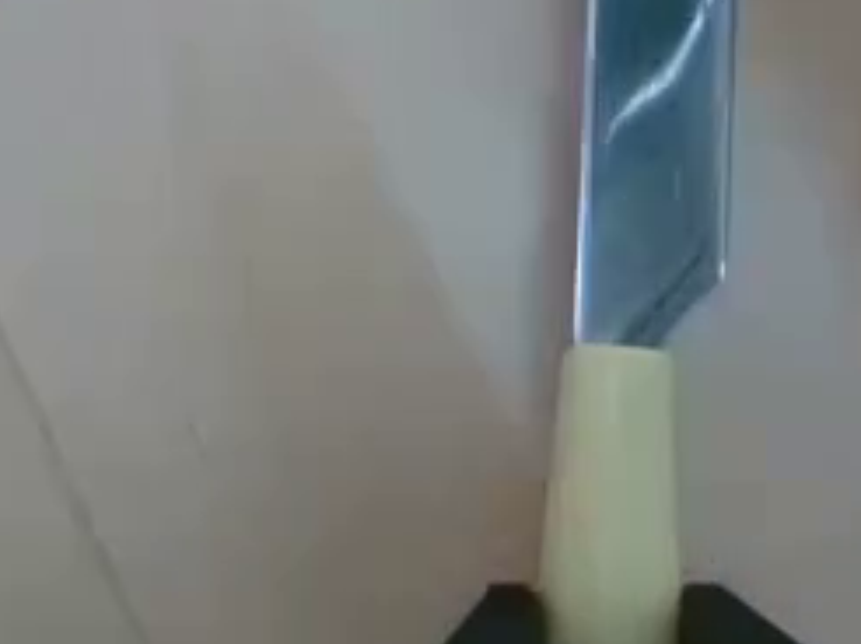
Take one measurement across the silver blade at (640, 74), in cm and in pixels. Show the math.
True size ≈ 1.6 cm
Endpoints: (589, 72), (728, 78)
Size in the image = sqrt((728 - 589)^2 + (78 - 72)^2) = 139 px
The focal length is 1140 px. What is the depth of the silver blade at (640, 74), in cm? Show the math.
Depth = focal length * true size / size in the image = 1140 * 1.6 / 139 = 13.1 cm
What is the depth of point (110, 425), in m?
0.12
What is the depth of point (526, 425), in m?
0.12
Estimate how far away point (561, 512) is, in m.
0.12
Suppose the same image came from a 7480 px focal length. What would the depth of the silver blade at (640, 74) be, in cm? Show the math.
Depth = focal length * true size / size in the image = 7480 * 1.6 / 139 = 86.1 cm
